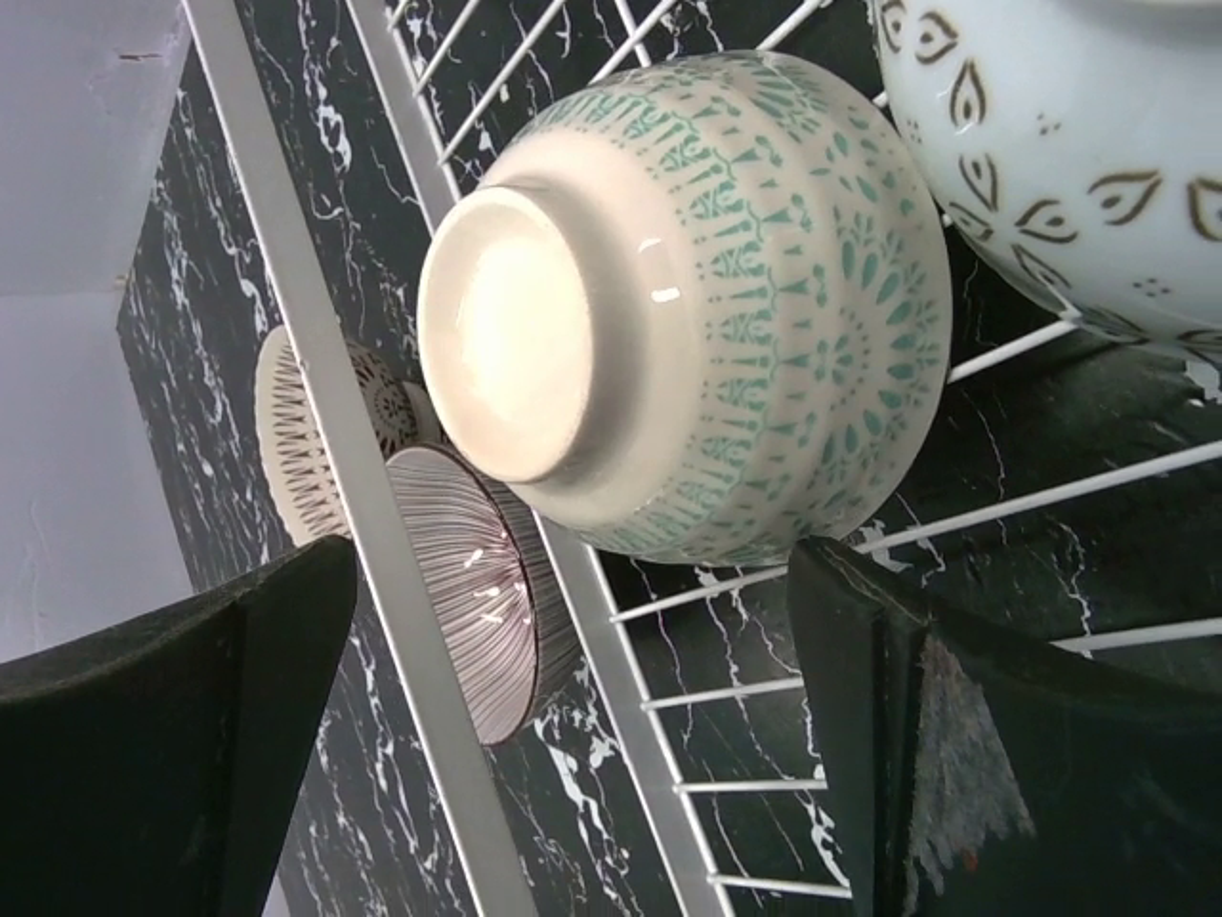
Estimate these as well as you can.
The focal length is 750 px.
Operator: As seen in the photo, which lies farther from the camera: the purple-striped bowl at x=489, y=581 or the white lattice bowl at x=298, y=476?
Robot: The white lattice bowl
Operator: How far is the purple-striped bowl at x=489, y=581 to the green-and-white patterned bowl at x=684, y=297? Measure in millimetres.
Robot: 222 millimetres
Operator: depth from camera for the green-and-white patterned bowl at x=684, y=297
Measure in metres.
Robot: 0.118 metres
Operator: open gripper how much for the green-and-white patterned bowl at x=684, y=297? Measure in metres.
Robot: 0.100 metres
